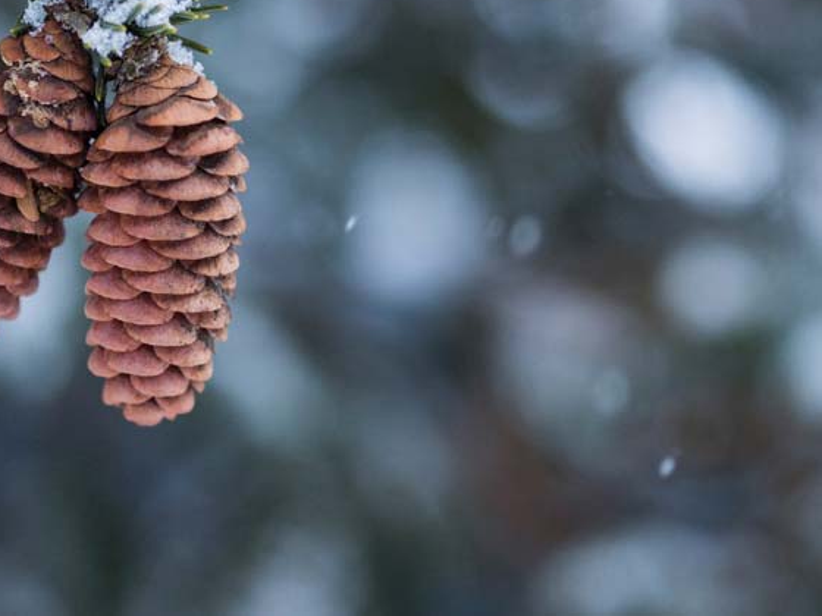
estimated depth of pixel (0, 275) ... 283 millimetres.
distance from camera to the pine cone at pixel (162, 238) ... 271 millimetres.
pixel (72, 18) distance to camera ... 272 millimetres.
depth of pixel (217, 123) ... 278 millimetres.
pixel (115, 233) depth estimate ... 274 millimetres.
